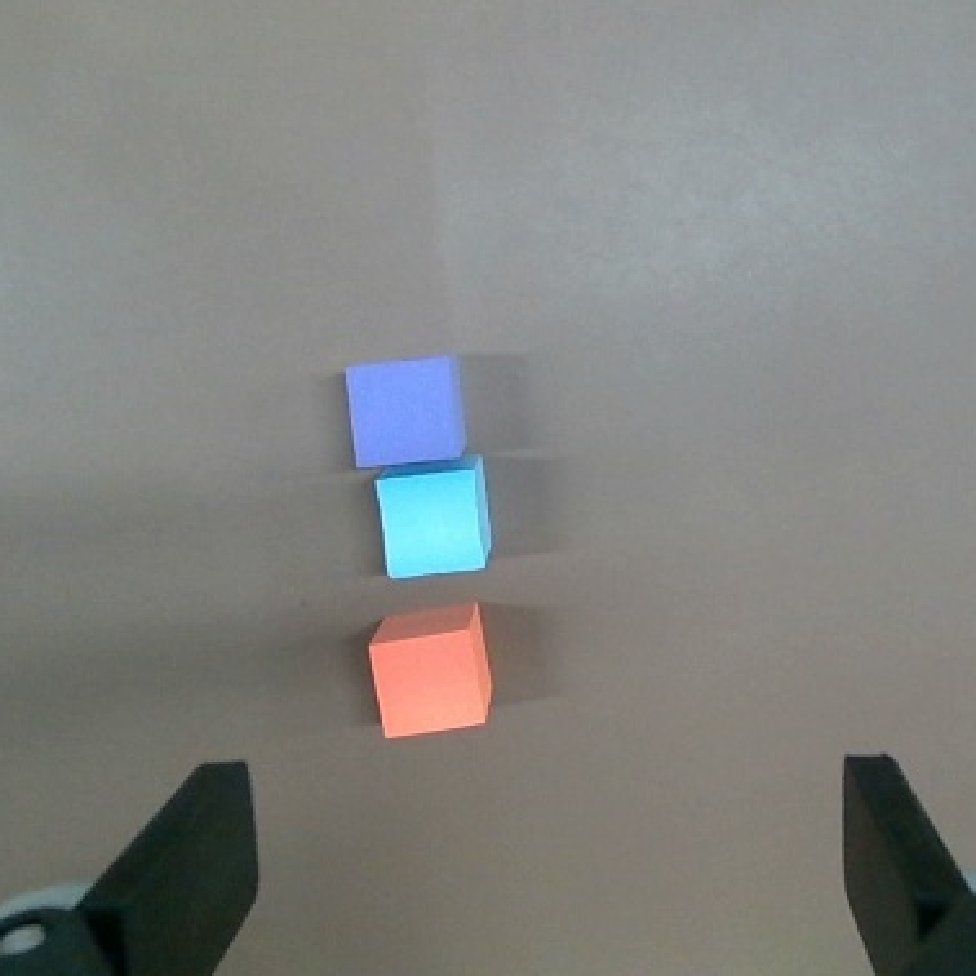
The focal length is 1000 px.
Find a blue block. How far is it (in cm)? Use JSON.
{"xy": [432, 517], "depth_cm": 59.3}
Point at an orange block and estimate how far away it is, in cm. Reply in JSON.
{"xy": [432, 670], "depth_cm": 60.8}
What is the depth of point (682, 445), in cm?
65.9
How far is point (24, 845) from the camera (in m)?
0.667
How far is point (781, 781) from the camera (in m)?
0.689
